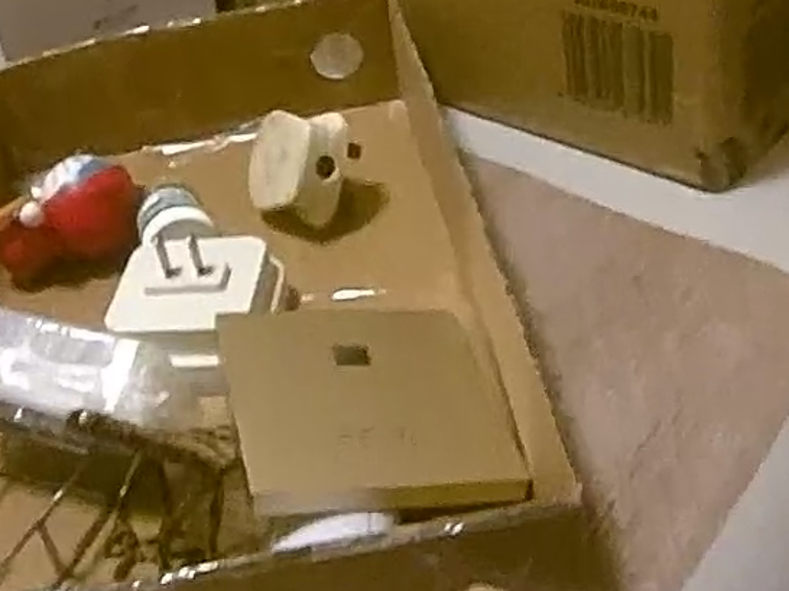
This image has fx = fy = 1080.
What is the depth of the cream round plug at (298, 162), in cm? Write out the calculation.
Real size: about 4.1 cm
Edges: (293, 218), (303, 117)
Size in the image = sqrt((303 - 293)^2 + (218 - 117)^2) = 101 px
Depth = focal length * real size / size in the image = 1080 * 4.1 / 101 = 43.8 cm
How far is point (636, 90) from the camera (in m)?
0.429
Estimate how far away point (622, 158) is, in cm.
45.8
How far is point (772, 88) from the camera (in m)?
0.433
